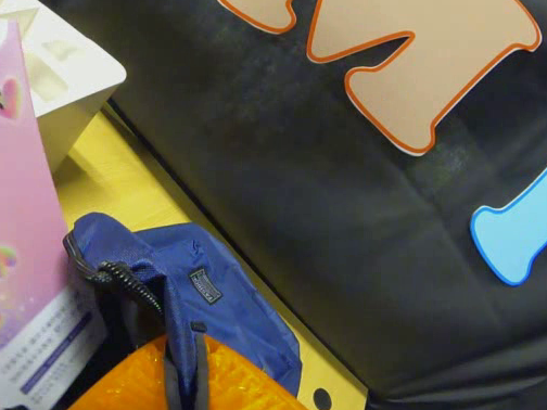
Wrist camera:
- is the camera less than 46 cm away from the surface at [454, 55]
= Yes
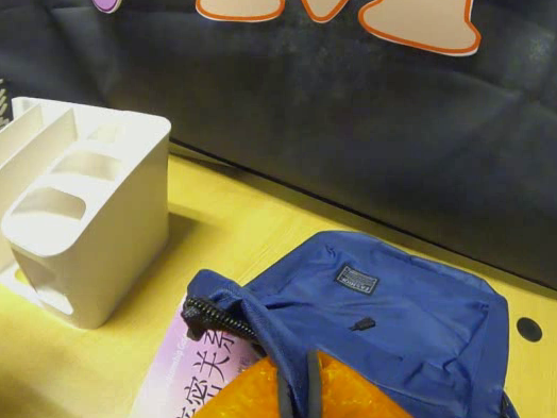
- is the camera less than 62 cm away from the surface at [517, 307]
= Yes
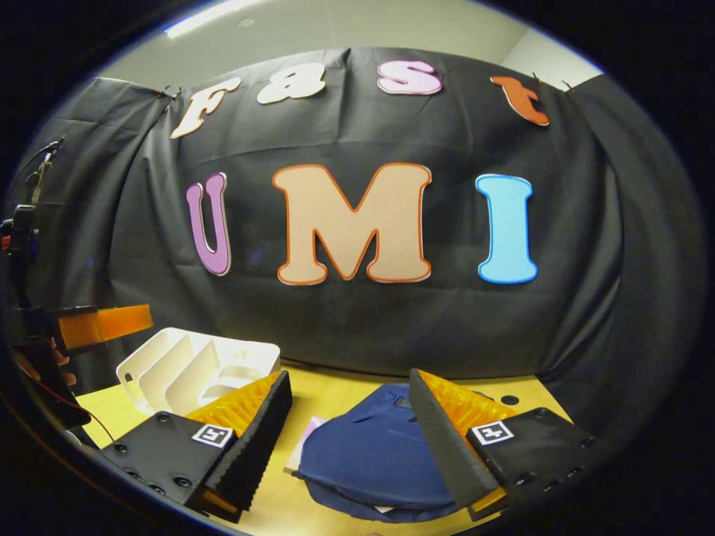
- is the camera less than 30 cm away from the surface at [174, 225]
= No
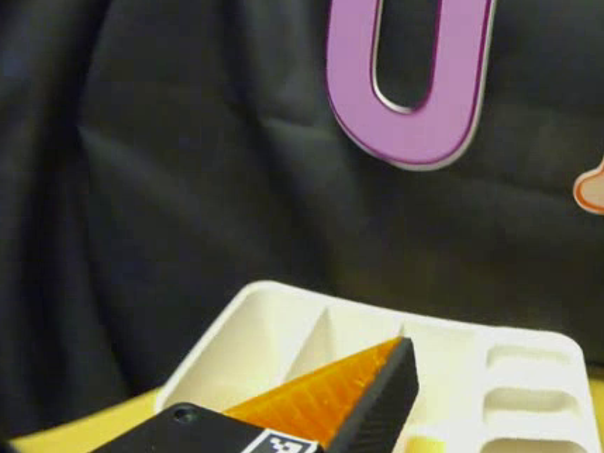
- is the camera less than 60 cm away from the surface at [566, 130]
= Yes
